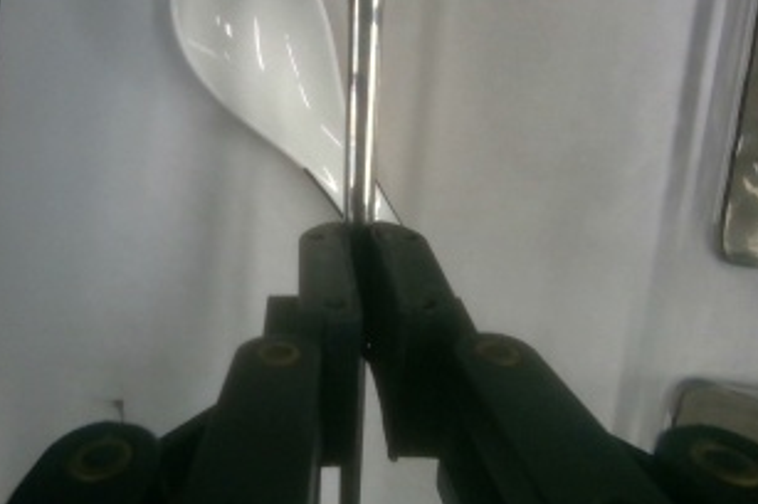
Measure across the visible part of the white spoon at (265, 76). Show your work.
Actual span: about 3.8 cm
Opposite edges: (228, 107), (329, 26)
Span in the image = sqrt((329 - 228)^2 + (107 - 26)^2) = 129 px
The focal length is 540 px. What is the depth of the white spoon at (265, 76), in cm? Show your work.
Depth = focal length * actual span / span in the image = 540 * 3.8 / 129 = 15.9 cm
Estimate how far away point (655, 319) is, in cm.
19.9
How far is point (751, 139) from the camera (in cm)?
19.0
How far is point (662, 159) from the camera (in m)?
0.195
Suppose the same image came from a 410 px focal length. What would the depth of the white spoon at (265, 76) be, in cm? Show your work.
Depth = focal length * actual span / span in the image = 410 * 3.8 / 129 = 12.1 cm
